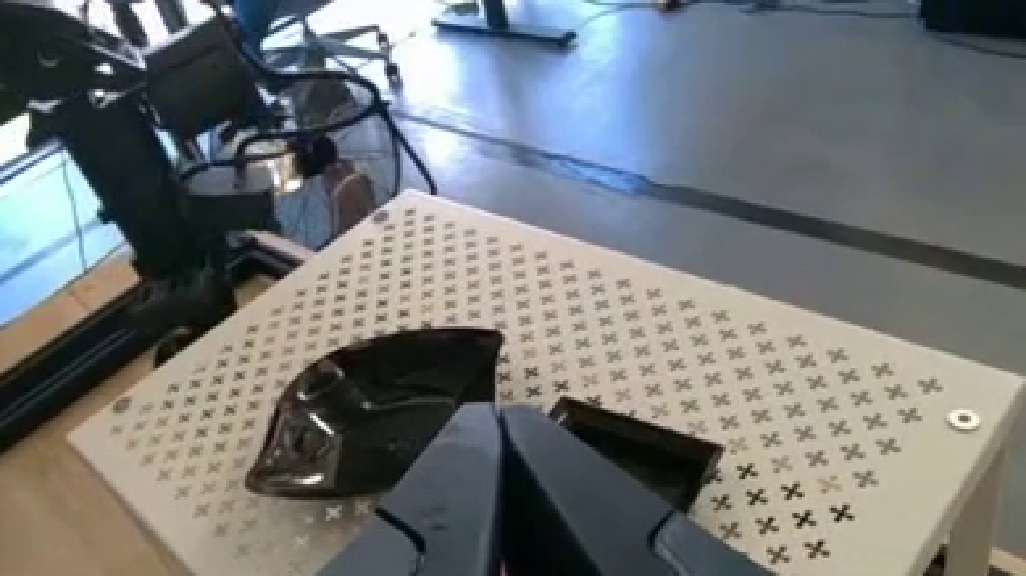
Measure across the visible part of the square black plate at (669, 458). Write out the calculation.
Actual size: about 5.9 cm
Opposite edges: (556, 406), (704, 480)
Apparent size = sqrt((704 - 556)^2 + (480 - 406)^2) = 165 px
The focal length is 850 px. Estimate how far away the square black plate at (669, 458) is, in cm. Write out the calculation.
Depth = focal length * actual size / apparent size = 850 * 5.9 / 165 = 30.4 cm
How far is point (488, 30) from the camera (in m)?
3.487
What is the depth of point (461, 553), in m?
0.067
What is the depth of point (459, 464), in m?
0.086
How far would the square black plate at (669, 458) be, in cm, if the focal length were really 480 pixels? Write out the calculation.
Depth = focal length * actual size / apparent size = 480 * 5.9 / 165 = 17.2 cm
